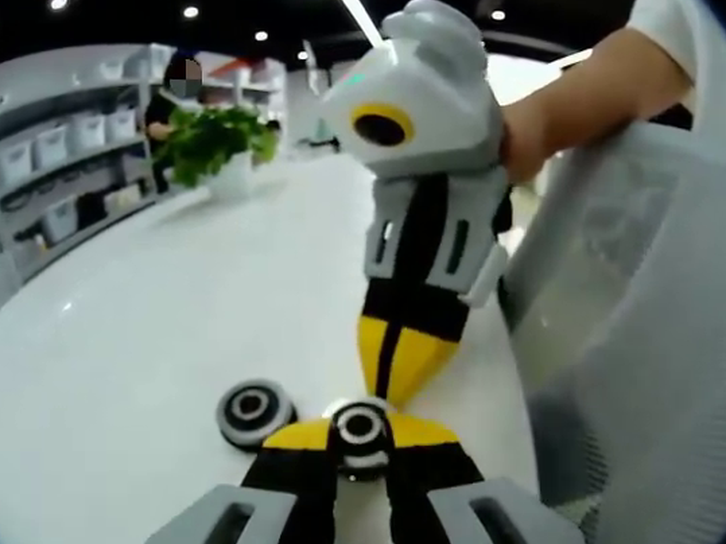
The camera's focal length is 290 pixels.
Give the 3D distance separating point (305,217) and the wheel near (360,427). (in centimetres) 42 centimetres
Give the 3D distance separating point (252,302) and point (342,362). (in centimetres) 12 centimetres
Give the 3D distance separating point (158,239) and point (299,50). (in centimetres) 528 centimetres
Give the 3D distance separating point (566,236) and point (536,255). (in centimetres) 3 centimetres
